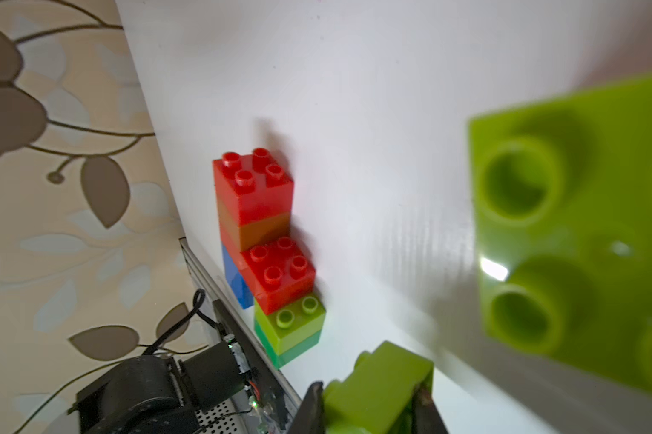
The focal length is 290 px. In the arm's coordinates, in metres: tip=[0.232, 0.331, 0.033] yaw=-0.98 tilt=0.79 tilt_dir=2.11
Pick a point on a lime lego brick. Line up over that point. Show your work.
Lime lego brick: at (372, 414)
Spot straight below the gripper: (367, 403)
Gap right in the picture ≈ 0.008 m
Gap up in the picture ≈ 0.008 m, after correcting for the viewing angle (in raw pixels, the point is below the landing spot)
Picture right, in the arm's axes = (cos(yaw), sin(yaw)) = (cos(-0.98), sin(-0.98)) = (0.557, -0.830)
Picture up, in the arm's axes = (-sin(yaw), cos(yaw)) = (0.830, 0.557)
Move = gap right × picture right + gap up × picture up = 0.008 × (0.557, -0.830) + 0.008 × (0.830, 0.557) = (0.011, -0.002) m
New position = tip + move = (0.232, 0.331) + (0.011, -0.002) = (0.243, 0.329) m
Distance to move = √(0.011² + (-0.002)²) = 0.011 m
Lined up before moving (within 0.02 m)? 0.011 < 0.02, so yes
